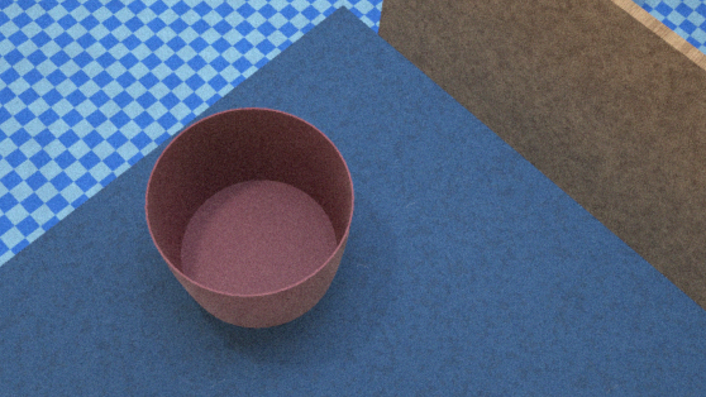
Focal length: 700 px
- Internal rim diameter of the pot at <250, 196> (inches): 9
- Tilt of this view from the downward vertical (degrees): 25
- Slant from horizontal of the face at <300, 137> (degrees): 88
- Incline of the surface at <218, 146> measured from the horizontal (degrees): 87
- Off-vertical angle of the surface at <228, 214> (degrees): 90
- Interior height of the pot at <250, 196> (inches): 7
